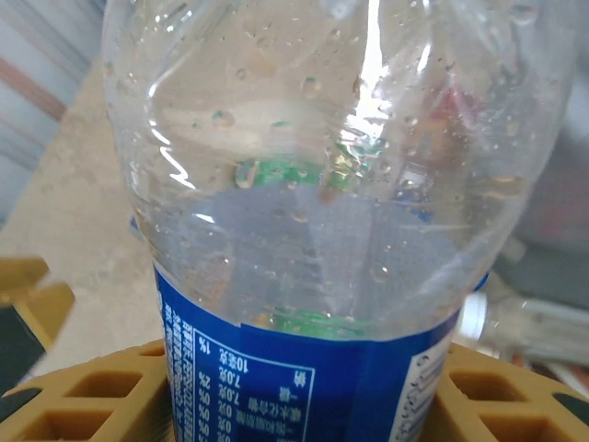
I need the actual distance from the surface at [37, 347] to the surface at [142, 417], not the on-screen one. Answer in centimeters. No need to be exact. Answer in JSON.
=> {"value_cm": 20}
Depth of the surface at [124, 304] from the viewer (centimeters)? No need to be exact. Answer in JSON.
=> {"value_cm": 46}
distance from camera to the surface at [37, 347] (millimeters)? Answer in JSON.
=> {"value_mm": 211}
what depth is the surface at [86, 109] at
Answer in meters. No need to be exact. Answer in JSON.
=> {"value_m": 0.62}
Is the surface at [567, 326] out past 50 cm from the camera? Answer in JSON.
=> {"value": false}
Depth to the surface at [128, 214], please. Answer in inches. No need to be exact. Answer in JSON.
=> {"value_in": 20}
